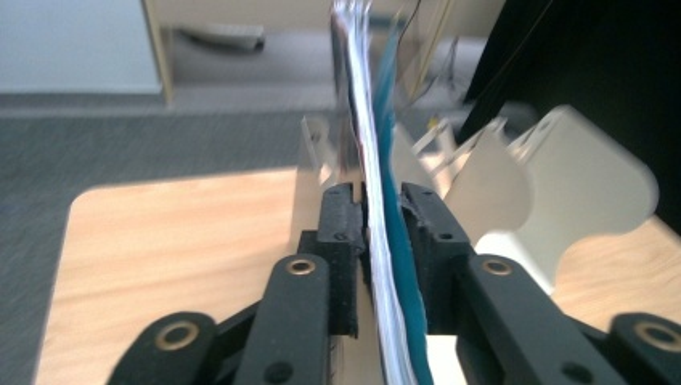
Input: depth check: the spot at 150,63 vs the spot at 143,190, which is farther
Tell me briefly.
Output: The spot at 150,63.
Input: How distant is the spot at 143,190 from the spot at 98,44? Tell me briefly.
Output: ~1149 mm
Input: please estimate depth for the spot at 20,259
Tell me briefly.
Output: 962 mm, roughly.
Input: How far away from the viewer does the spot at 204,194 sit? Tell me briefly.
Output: 422 mm, roughly.
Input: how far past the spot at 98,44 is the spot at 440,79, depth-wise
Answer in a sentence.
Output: The spot at 440,79 sits 689 mm further back.
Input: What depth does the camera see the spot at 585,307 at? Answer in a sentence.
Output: That's 415 mm.
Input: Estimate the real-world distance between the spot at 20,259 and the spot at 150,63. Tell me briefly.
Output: Roughly 786 mm in a straight line.
